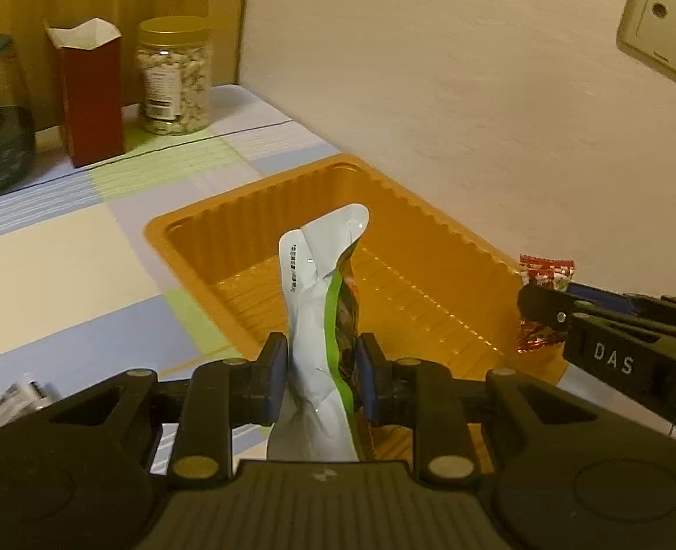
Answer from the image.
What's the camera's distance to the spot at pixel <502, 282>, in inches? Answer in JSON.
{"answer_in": 12.9}
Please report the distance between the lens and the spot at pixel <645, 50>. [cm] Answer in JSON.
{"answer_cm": 24.1}
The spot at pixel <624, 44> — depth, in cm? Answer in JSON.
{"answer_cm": 25.3}
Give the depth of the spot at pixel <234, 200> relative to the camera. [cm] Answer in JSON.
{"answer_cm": 32.6}
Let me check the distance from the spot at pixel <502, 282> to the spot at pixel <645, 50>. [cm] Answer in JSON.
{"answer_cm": 22.3}
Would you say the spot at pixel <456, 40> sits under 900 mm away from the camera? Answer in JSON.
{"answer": true}
